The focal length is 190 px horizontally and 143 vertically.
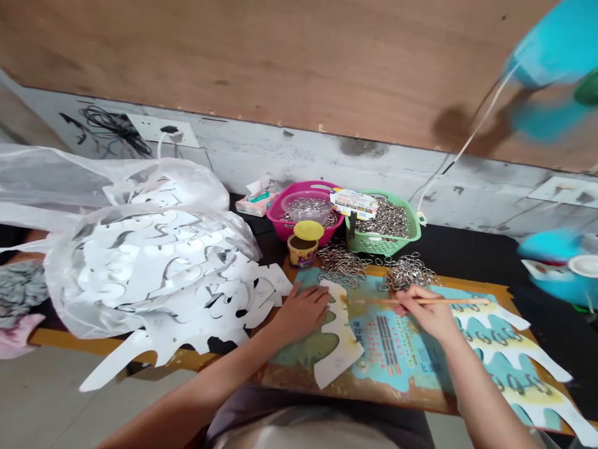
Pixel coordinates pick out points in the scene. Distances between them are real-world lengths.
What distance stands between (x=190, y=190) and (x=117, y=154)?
0.462 metres

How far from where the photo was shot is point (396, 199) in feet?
1.963

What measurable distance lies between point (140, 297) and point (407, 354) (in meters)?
0.477

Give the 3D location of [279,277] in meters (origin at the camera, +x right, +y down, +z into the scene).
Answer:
(-0.042, 0.160, 0.458)

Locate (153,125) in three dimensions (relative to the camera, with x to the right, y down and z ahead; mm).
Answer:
(-396, -364, 628)

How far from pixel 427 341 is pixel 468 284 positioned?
0.777 feet

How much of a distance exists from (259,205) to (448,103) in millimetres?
569

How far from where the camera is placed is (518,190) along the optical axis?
46.7 centimetres

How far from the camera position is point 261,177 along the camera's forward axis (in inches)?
26.78

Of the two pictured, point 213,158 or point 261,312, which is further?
point 213,158

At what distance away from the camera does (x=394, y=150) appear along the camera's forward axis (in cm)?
48.2

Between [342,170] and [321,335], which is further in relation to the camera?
[342,170]

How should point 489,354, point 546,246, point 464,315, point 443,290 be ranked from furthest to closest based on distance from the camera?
point 546,246, point 443,290, point 464,315, point 489,354

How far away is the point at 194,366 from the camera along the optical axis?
0.348m

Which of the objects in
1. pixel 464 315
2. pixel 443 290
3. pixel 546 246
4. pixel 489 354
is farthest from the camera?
pixel 546 246

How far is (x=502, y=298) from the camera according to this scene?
413 mm

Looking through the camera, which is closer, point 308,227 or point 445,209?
point 308,227

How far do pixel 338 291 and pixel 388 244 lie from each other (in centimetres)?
19.6

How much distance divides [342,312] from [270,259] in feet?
0.989

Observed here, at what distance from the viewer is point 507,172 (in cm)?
43.5

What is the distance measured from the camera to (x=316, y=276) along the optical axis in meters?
0.473

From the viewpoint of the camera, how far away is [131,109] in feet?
1.969

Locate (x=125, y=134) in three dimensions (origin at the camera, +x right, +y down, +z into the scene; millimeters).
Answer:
(-484, -340, 655)
